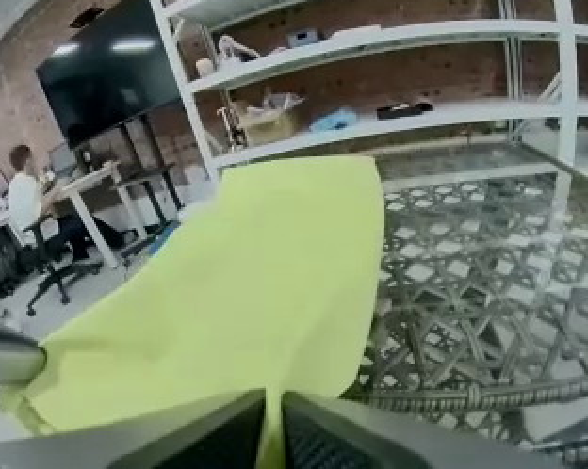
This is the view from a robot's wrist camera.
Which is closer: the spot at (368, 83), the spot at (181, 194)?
Of the two, the spot at (368, 83) and the spot at (181, 194), the one nearest the camera is the spot at (368, 83).
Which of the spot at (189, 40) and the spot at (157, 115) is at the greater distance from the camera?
Of the spot at (189, 40) and the spot at (157, 115), the camera is farther from the spot at (157, 115).
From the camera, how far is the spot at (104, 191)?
The spot at (104, 191) appears at a camera distance of 7.8ft.
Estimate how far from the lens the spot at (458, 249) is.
The estimated depth of the spot at (458, 249) from the camera is 0.9ft.
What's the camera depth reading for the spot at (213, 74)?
The spot at (213, 74) sits 4.3ft from the camera.
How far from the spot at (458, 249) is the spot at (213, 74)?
In the real scene, the spot at (213, 74) and the spot at (458, 249) are separated by 4.7ft, point to point.
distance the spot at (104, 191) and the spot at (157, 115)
The distance of the spot at (104, 191) from the spot at (157, 115) is about 3.1ft.
